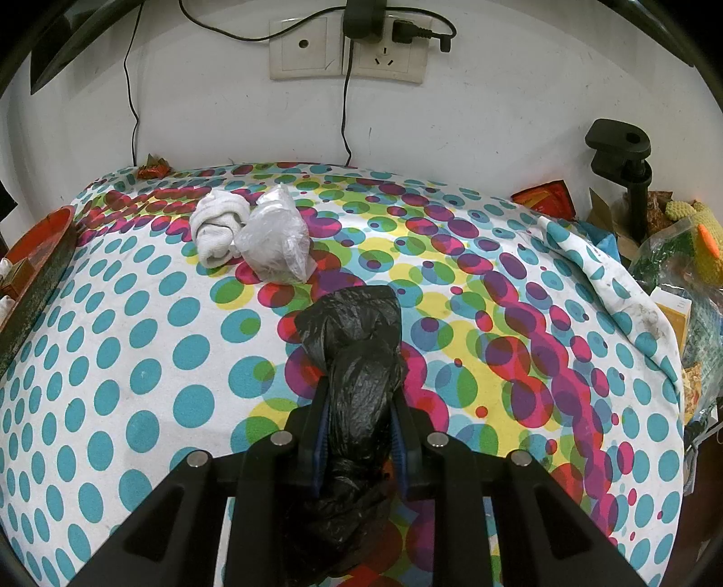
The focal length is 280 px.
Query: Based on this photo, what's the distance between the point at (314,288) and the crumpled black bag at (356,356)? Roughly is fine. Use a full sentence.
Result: The estimated distance from the crumpled black bag at (356,356) to the point at (314,288) is 8 cm.
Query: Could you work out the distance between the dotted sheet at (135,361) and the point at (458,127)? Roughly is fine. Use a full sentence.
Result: distance from the dotted sheet at (135,361) to the point at (458,127) is roughly 36 cm
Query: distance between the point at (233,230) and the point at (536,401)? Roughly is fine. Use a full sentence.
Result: The point at (233,230) and the point at (536,401) are 22 cm apart.
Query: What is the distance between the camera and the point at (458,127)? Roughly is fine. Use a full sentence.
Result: The range from the camera to the point at (458,127) is 24 cm.
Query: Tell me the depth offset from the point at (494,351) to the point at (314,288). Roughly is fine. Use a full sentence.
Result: Depth-wise, the point at (314,288) exceeds the point at (494,351) by 3 cm.
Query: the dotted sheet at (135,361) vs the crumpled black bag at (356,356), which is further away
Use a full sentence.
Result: Comparing how far the dotted sheet at (135,361) and the crumpled black bag at (356,356) are from the camera, the farther is the dotted sheet.
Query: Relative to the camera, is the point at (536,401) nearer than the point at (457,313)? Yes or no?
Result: Yes.
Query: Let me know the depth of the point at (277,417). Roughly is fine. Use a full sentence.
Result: The point at (277,417) appears at a camera distance of 12 cm.
